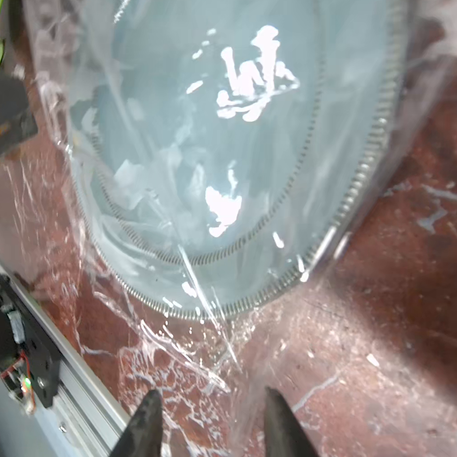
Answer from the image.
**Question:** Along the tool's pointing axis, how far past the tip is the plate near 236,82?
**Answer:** 3.9 in

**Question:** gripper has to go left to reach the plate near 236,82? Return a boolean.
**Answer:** false

